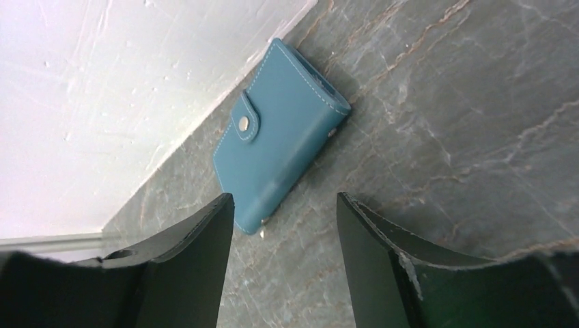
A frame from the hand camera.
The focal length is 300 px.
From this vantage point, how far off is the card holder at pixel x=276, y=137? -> From the viewpoint of this photo, the card holder at pixel x=276, y=137 is 16.9 centimetres away.
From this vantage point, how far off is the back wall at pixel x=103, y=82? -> From the viewpoint of this photo, the back wall at pixel x=103, y=82 is 21.9 centimetres away.
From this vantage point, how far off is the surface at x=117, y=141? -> From the viewpoint of this photo, the surface at x=117, y=141 is 30.2 centimetres away.
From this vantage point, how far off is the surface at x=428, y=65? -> From the viewpoint of this photo, the surface at x=428, y=65 is 12.6 centimetres away.
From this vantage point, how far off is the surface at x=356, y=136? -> From the viewpoint of this photo, the surface at x=356, y=136 is 15.1 centimetres away.
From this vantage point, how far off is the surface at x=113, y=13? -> From the viewpoint of this photo, the surface at x=113, y=13 is 16.8 centimetres away.
